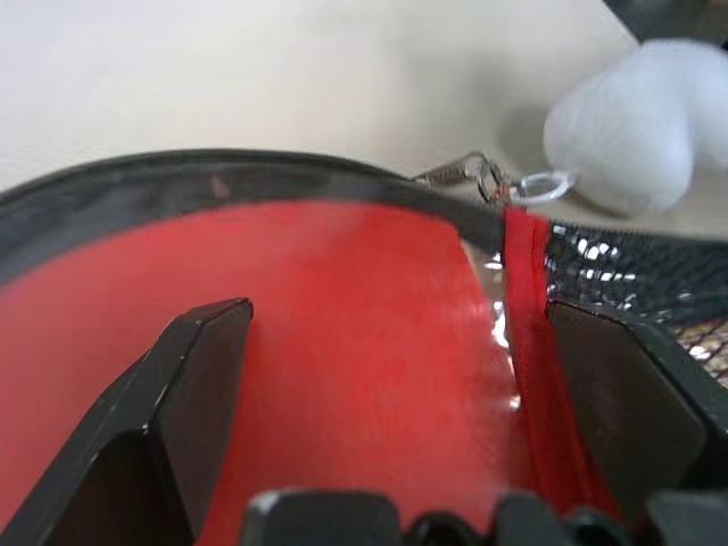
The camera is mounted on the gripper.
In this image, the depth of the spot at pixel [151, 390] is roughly 6.3 centimeters.
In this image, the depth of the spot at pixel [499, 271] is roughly 11.6 centimeters.
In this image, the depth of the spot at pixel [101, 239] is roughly 11.9 centimeters.
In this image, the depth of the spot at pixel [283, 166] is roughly 13.6 centimeters.
